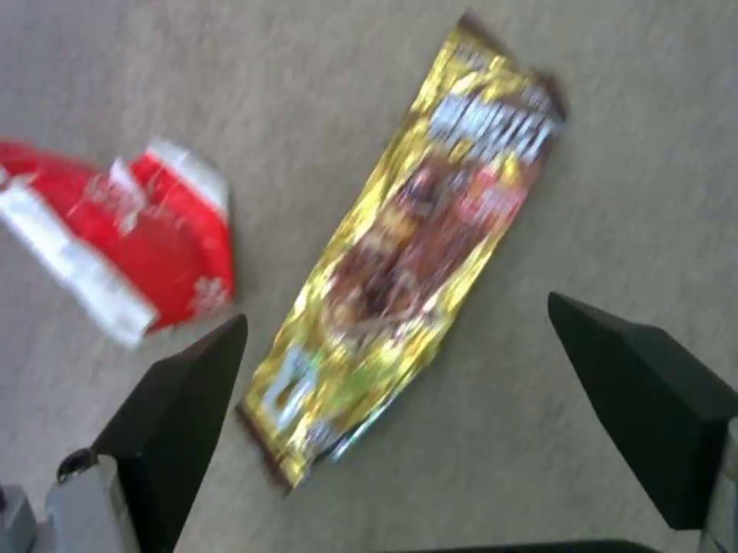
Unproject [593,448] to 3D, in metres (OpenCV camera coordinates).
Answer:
(0.099, 0.058, 0.165)

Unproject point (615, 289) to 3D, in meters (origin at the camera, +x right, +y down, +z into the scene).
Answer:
(0.113, 0.006, 0.171)

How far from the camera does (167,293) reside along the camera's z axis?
17.2 centimetres

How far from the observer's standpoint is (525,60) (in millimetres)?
195

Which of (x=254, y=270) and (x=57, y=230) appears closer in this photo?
(x=57, y=230)

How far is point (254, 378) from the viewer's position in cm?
20.9

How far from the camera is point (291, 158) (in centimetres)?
22.5

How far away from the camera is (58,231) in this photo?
17.4cm

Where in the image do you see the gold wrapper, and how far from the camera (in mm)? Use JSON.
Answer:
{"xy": [415, 254], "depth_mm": 184}

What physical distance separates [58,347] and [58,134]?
0.393 feet

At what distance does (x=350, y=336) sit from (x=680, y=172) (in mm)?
164

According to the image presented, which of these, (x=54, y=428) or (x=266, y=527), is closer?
(x=266, y=527)

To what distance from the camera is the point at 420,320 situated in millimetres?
178

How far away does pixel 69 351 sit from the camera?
24.9cm

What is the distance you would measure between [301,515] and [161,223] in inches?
5.39

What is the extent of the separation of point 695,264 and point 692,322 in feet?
0.063

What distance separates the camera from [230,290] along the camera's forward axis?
0.203 meters
